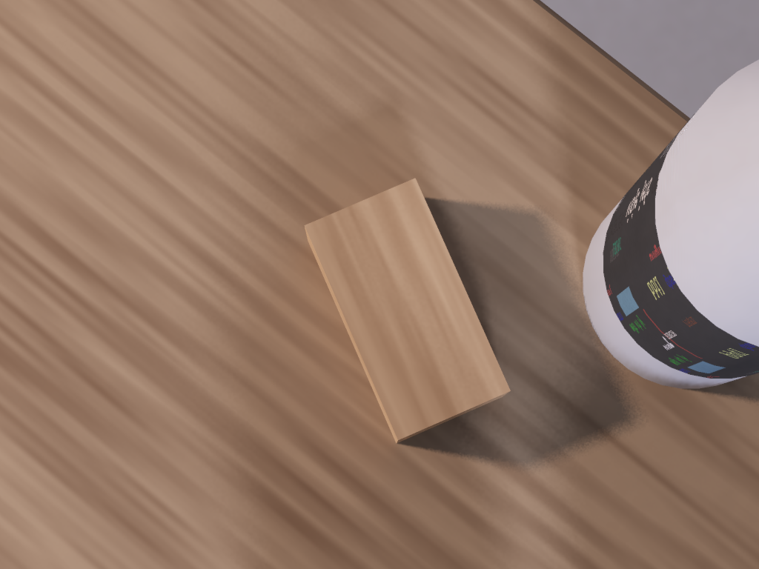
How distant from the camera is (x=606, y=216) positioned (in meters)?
0.457

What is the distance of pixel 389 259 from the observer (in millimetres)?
428

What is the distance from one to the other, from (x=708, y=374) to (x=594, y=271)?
4.7cm

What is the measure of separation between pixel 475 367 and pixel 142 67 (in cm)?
13.2

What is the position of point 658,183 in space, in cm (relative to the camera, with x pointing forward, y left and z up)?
(34.0, -6.0, 2.2)

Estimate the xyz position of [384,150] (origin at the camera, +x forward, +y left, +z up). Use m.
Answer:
(0.459, -0.001, 0.039)

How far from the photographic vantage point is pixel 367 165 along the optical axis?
0.458 meters

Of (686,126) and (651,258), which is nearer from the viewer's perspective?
(686,126)

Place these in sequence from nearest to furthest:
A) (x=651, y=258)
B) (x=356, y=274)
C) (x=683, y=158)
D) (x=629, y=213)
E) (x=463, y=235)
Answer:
1. (x=683, y=158)
2. (x=651, y=258)
3. (x=629, y=213)
4. (x=356, y=274)
5. (x=463, y=235)

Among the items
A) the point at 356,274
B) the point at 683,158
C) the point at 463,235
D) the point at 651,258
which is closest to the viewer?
the point at 683,158

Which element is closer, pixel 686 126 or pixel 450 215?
pixel 686 126

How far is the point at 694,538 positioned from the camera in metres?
0.445

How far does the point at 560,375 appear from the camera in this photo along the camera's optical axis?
0.450 metres

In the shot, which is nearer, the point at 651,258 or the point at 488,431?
the point at 651,258

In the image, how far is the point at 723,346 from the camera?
0.351 metres

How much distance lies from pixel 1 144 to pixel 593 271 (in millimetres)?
172

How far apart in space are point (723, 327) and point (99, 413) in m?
0.191

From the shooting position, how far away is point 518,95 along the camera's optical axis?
0.461m

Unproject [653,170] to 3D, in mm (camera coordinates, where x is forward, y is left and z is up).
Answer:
(356, -61, 26)

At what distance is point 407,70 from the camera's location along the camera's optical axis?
0.462 meters

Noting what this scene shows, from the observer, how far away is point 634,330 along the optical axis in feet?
1.323

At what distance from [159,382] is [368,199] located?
0.080 metres

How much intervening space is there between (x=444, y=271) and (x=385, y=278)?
1.6cm
